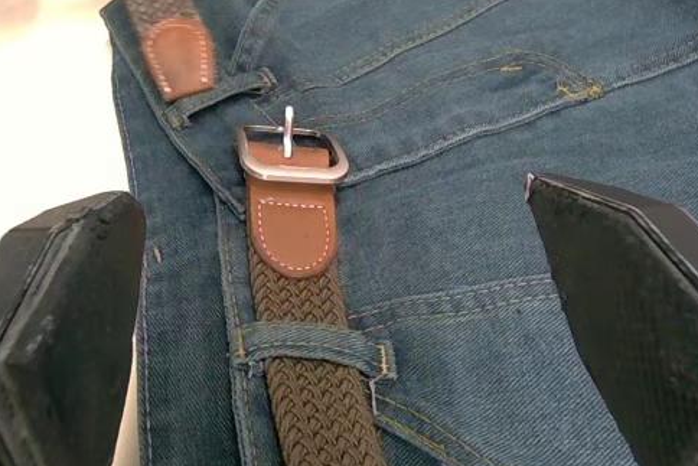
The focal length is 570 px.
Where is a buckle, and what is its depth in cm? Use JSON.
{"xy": [264, 172], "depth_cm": 19.8}
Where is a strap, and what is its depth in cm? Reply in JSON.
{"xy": [178, 44], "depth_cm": 24.8}
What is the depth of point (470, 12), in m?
0.287
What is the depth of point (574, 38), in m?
0.256
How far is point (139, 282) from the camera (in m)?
0.098
